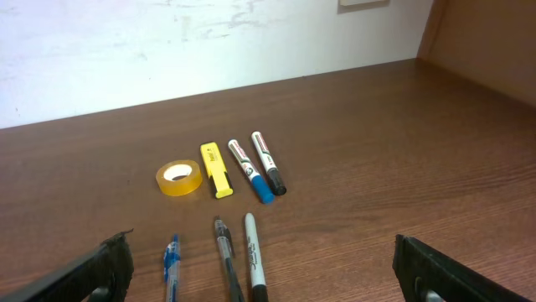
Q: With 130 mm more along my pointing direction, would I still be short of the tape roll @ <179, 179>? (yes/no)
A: Yes.
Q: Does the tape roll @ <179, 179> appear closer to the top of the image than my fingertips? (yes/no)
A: Yes.
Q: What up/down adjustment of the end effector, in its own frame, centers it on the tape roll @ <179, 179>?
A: It's 115 mm down in the gripper's frame.
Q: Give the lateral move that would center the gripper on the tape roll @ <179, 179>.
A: Estimate: 116 mm to the left.
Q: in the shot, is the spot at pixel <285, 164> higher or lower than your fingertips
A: In the shot, the spot at pixel <285, 164> appears higher than the fingertips.
